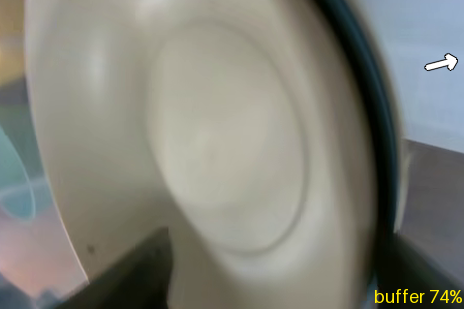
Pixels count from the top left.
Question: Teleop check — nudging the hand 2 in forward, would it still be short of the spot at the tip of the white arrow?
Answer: yep

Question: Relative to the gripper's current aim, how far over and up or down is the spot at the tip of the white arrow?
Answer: 3.1 in right, 1.4 in up

